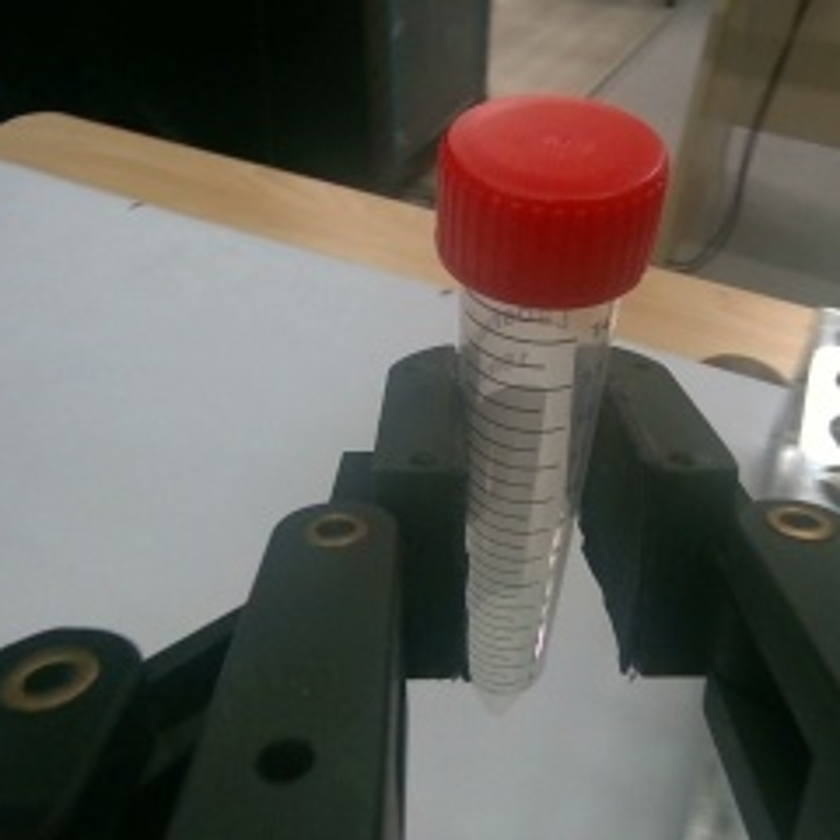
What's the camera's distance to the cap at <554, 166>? 62 mm
